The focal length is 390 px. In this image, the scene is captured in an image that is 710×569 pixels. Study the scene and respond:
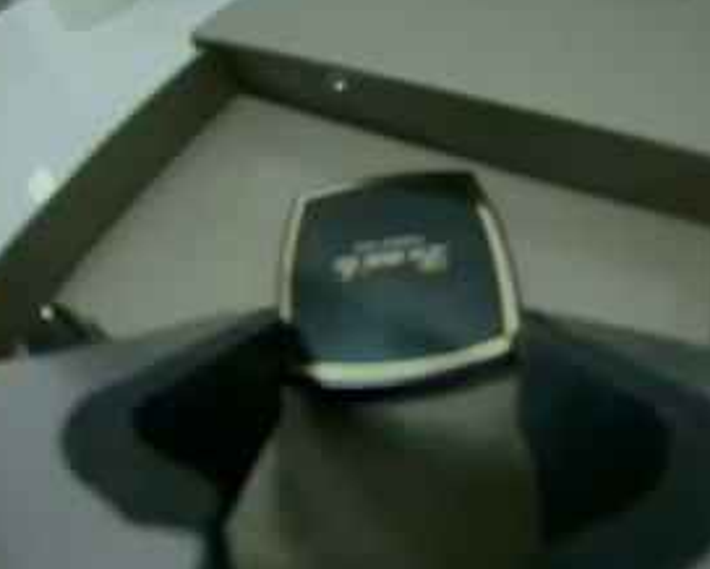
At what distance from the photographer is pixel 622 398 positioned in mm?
61

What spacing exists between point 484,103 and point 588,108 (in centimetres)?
3.3

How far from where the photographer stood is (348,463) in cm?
12.2

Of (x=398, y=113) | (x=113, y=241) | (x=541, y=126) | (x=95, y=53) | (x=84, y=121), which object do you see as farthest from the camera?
(x=95, y=53)

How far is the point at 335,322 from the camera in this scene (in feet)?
0.373

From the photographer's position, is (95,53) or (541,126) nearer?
(541,126)

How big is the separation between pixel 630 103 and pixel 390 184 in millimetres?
82

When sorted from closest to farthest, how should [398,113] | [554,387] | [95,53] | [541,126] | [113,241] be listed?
[554,387]
[541,126]
[398,113]
[113,241]
[95,53]

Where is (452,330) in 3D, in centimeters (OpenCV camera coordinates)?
(2.6, 1.3, 10.8)

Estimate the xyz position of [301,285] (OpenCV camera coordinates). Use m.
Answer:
(-0.015, 0.001, 0.117)

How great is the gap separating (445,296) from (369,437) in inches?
1.92

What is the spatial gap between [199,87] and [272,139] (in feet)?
0.144

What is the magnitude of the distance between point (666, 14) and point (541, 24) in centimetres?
6.2

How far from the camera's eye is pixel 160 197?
0.168 meters

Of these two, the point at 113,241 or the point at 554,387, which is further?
the point at 113,241

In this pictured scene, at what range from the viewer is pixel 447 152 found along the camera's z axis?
14.9cm

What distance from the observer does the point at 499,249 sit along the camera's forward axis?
0.357 feet

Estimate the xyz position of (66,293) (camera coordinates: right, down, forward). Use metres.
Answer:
(-0.123, 0.012, 0.158)

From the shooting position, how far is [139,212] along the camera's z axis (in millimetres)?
167

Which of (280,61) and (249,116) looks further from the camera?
(249,116)

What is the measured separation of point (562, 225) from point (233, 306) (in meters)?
0.122

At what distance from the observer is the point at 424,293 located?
0.362 ft

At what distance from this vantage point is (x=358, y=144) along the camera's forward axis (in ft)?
0.530
